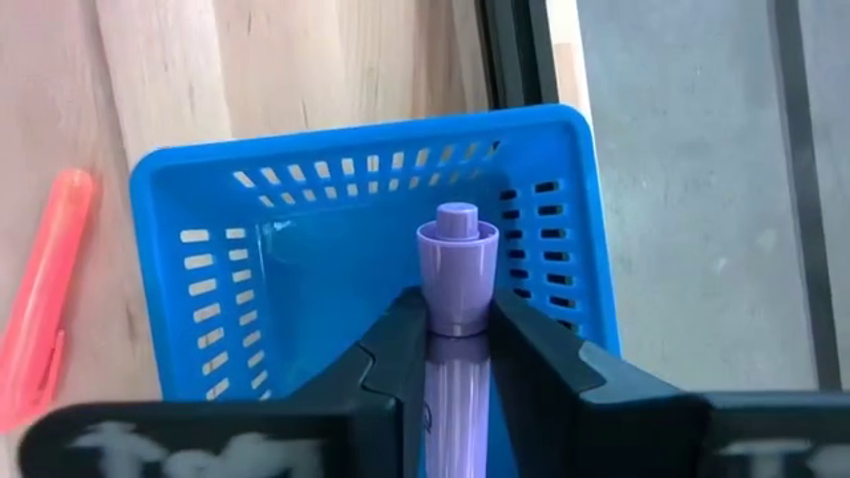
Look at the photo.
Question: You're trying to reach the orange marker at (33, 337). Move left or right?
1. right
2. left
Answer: 2. left

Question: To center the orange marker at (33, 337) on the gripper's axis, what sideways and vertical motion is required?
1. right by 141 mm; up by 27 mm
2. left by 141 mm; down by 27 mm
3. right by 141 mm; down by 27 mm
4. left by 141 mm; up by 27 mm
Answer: 2. left by 141 mm; down by 27 mm

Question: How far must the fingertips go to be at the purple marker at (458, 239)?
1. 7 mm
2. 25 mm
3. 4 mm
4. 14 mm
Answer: 2. 25 mm

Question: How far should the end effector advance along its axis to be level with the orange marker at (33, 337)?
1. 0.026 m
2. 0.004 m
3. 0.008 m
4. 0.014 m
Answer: 1. 0.026 m

